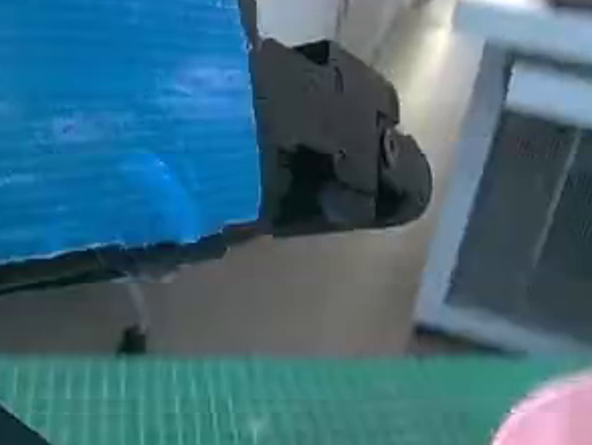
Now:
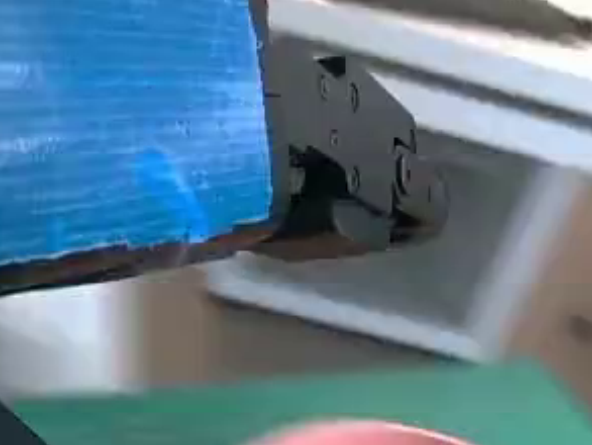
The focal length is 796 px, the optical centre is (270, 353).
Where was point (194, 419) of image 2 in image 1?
[434, 387]
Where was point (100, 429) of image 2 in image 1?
[339, 387]
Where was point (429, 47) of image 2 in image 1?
out of view
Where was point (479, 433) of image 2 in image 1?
out of view
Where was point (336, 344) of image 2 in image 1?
hidden
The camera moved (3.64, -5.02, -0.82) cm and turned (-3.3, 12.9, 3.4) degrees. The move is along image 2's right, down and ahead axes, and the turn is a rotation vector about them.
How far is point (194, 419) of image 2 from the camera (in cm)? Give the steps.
Match in image 1: (434, 387)
Lens distortion: small
With the camera's turn undone = (434, 387) rotated by (3.3, -12.9, -3.4) degrees = (253, 336)
Disparity in y = 336 - 419 = -83 px
Pixels from centre = 336 - 353 = -17 px
Depth = (focal length * move down - pixels from centre * move ahead) / disparity = (796 * (-5.02) - (-17) * (-0.82)) / (-83) = (-3995.92 - 13.94) / (-83) = -4009.86 / (-83) = 48.3 cm
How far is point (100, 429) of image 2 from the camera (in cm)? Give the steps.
Match in image 1: (339, 387)
Lens distortion: small
With the camera's turn undone = (339, 387) rotated by (3.3, -12.9, -3.4) degrees = (160, 342)
Disparity in y = 342 - 429 = -87 px
Pixels from centre = 342 - 353 = -11 px
Depth = (focal length * move down - pixels from centre * move ahead) / disparity = (796 * (-5.02) - (-11) * (-0.82)) / (-87) = (-3995.92 - 9.02) / (-87) = -4004.94 / (-87) = 46.0 cm
